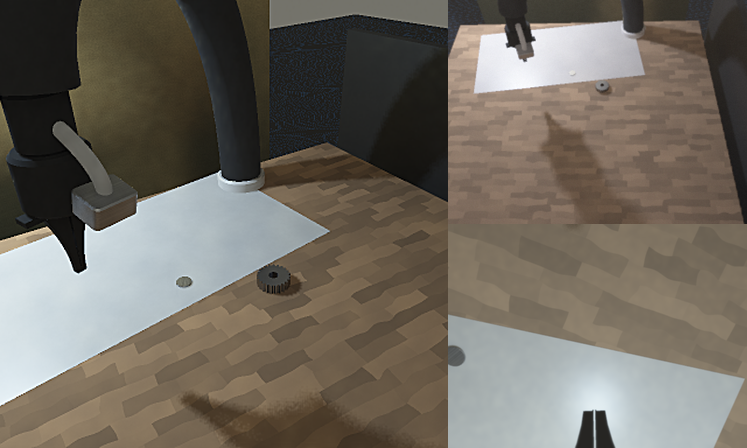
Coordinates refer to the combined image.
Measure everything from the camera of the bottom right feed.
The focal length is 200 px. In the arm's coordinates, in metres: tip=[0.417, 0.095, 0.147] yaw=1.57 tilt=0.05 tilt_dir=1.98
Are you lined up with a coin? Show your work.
Coin: at (455, 356)
Where the gripper would land: (588, 346)
Gap right in the image ≈ -0.141 m
Gap up in the image ≈ -0.005 m
Image right, in the arm's axes = (cos(yaw), sin(yaw)) = (cos(1.57), sin(1.57)) = (0.001, 1.000)
Image up, in the arm's axes = (-sin(yaw), cos(yaw)) = (-1.000, 0.001)
Move = gap right · image right + gap up · image up = -0.141 · (0.001, 1.000) + (-0.005) · (-1.000, 0.001) = (0.005, -0.141) m
Target = tip + move = (0.417, 0.095) + (0.005, -0.141) = (0.422, -0.046) m
Distance to move = √(0.005² + (-0.141)²) = 0.141 m
Lined up (within 0.02 m)? 0.141 ≥ 0.02, so no
